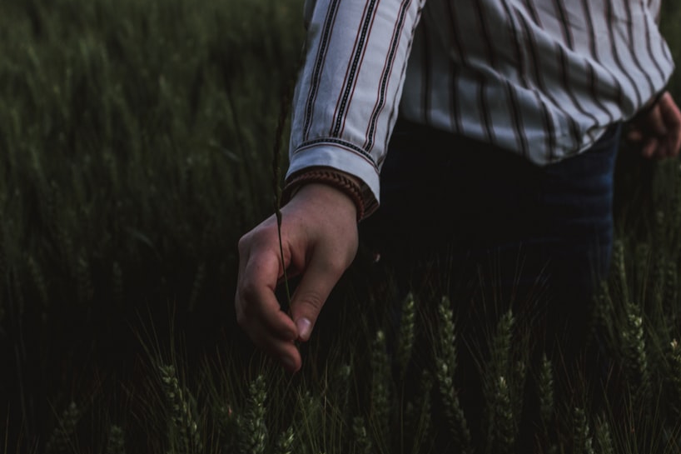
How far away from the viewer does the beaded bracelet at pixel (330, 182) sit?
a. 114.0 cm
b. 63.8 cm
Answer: a.
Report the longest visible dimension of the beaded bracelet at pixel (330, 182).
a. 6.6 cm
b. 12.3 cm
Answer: a.
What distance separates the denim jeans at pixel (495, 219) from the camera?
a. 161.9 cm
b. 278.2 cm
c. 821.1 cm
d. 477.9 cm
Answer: a.
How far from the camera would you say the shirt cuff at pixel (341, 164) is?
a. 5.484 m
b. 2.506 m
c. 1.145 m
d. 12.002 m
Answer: c.
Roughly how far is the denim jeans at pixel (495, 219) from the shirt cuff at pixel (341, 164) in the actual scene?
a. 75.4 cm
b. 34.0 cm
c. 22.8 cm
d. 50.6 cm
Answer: d.
